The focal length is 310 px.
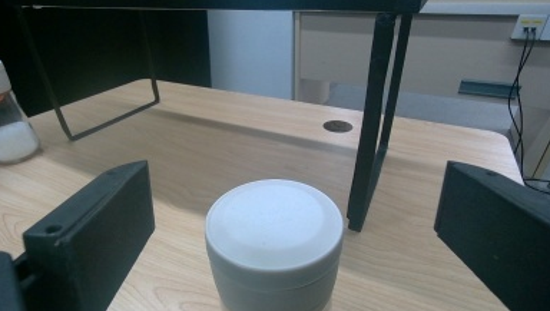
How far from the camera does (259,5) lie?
30.5 cm

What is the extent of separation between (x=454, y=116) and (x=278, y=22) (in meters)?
1.484

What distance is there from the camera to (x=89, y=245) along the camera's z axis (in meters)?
0.065

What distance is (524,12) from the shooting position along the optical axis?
1366 millimetres

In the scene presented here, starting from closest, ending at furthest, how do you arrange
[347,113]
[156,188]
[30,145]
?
1. [156,188]
2. [30,145]
3. [347,113]

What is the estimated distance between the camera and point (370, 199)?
1.396 feet

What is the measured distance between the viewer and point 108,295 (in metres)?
0.072

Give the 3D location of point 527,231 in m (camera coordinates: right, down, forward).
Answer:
(0.057, 0.017, 0.072)

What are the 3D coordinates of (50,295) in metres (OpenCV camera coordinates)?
(-0.045, 0.028, 0.061)

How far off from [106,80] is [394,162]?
0.996m

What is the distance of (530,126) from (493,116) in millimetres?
747

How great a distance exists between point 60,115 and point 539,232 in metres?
0.716

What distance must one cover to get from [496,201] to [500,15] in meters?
1.753

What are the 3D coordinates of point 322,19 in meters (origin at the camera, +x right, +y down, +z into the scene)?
(0.270, -0.768, 1.751)

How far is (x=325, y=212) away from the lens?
0.478 ft

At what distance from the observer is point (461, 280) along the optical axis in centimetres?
31.8

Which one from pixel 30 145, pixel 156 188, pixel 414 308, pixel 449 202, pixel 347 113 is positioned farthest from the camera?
pixel 347 113

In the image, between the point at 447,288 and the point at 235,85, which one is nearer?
the point at 447,288

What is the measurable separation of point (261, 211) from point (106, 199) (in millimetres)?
84

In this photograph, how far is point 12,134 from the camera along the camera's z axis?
51.9 cm

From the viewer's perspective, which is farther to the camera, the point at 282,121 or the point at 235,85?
the point at 235,85

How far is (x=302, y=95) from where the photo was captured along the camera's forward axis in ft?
7.065

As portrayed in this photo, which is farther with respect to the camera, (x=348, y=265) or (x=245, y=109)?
(x=245, y=109)
